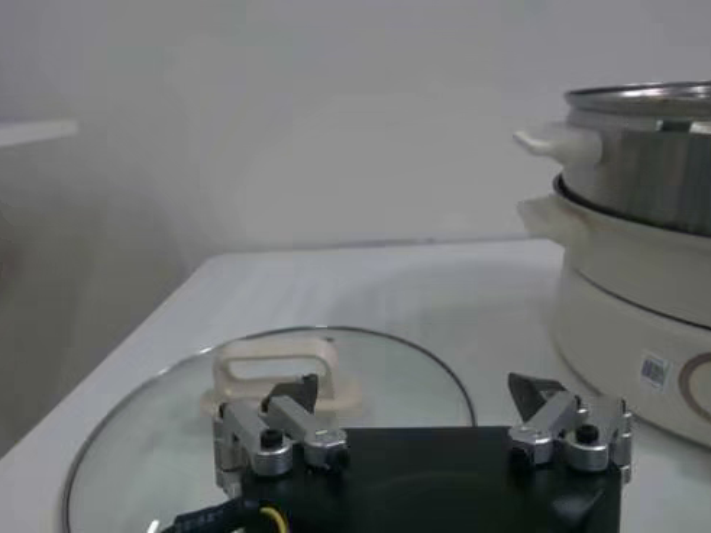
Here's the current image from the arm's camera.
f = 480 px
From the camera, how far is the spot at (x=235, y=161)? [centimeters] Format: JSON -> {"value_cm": 69.5}
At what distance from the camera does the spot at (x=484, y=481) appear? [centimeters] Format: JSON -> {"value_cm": 13.8}
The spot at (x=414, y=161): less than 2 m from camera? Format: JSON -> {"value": true}
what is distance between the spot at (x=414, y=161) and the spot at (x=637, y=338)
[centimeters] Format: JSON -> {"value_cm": 43.3}
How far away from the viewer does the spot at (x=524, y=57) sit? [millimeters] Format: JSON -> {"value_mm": 614}
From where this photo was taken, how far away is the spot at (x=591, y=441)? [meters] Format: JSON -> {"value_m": 0.143}
